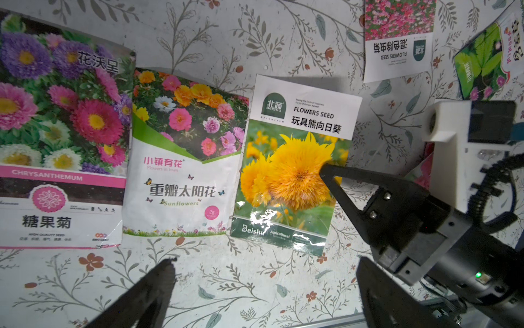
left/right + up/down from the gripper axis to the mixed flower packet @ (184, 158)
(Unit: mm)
Left by 78 millimeters, up by 9 millimeters.

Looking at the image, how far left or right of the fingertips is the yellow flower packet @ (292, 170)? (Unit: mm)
Right by 34 millimeters.

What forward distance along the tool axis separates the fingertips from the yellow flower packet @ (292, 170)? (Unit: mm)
117 millimeters.

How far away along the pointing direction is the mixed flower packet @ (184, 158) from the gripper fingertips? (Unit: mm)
105 millimeters.

